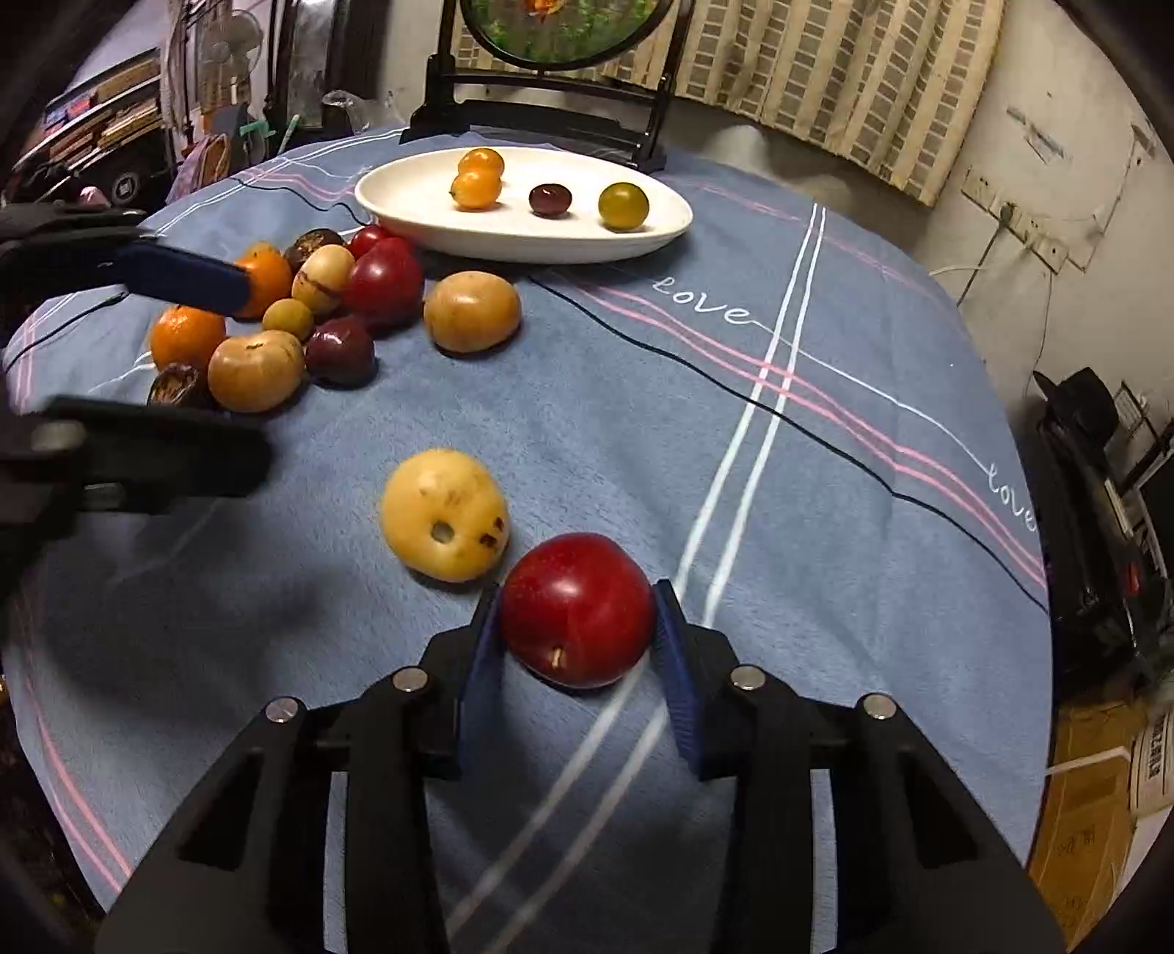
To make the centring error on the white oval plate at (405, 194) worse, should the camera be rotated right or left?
right
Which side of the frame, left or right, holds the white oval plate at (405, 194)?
left
